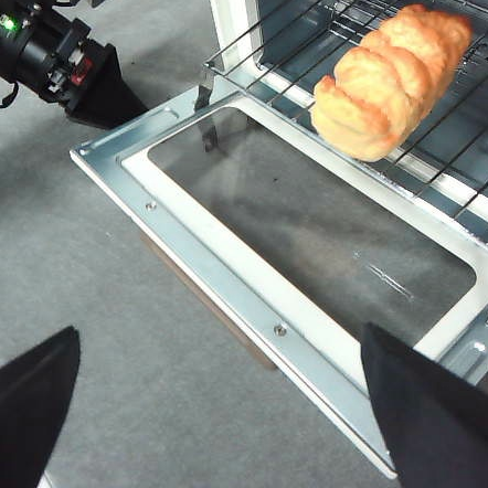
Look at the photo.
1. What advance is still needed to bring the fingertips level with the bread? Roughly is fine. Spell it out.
Nineteen centimetres.
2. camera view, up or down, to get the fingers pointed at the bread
Up.
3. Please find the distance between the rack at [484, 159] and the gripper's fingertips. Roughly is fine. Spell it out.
Thirty centimetres.
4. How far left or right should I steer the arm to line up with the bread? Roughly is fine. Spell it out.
Right ten centimetres.
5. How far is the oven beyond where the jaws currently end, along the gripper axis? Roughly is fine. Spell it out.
Twenty-three centimetres.
